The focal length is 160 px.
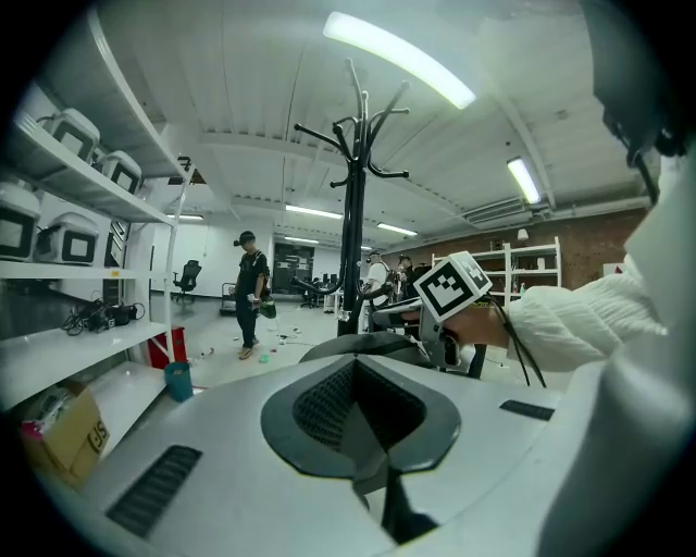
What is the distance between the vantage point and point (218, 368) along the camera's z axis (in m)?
1.480

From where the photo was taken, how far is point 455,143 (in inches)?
59.24

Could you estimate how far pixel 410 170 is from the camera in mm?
2240

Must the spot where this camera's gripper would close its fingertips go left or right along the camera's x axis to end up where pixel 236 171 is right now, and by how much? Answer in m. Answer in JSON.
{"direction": "left", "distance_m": 2.070}

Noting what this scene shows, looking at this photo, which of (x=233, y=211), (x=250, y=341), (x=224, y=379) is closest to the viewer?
(x=224, y=379)

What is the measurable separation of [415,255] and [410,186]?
2753 mm

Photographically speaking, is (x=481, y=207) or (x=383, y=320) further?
(x=481, y=207)

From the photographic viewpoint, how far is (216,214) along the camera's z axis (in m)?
3.776

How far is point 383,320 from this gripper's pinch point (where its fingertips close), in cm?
18.0

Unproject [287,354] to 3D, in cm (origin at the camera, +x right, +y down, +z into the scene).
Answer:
(-91.8, 110.3, 217.8)

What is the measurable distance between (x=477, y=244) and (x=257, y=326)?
212.35 inches

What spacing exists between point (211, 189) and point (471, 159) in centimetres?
429.8

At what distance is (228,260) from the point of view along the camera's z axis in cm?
398.9

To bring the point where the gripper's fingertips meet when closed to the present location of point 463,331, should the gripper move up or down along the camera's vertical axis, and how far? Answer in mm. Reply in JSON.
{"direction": "down", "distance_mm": 25}

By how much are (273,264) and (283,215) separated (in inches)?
63.76

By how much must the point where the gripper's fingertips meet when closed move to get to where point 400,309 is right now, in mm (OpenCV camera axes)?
(72, -3, 145)

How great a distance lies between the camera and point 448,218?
3563mm

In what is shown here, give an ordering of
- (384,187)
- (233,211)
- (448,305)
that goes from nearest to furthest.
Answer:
(448,305) < (384,187) < (233,211)

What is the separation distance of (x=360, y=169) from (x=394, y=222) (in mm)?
4347

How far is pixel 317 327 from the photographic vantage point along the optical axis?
3494 millimetres

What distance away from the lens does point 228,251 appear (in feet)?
13.064

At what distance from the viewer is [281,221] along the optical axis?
4.668 meters

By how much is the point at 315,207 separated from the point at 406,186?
7.402ft

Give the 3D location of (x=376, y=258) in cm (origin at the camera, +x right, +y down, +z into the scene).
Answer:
(38.7, -29.9, 243.0)

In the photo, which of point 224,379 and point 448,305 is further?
point 224,379

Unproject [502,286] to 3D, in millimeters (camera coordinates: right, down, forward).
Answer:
(3162, 175, 2706)

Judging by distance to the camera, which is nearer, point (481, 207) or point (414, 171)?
point (414, 171)
